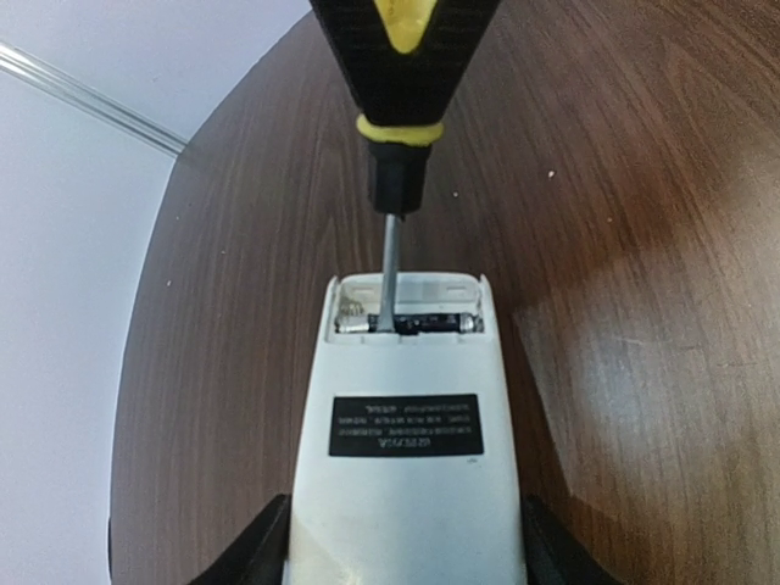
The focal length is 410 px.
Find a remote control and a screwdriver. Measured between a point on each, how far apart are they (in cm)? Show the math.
Remote control: pixel (410, 451), depth ≈ 9.2 cm
Screwdriver: pixel (393, 73), depth ≈ 7.2 cm
Offset in the image plane ≈ 8.0 cm
Depth offset = 9.2 − 7.2 = 2.0 cm
Total distance = √(offset in the image plane² + depth offset²) = √(8.0² + 2.0²) = 8.2 cm
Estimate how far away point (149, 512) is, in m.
0.285
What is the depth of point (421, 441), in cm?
9.3
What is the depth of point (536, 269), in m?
0.132
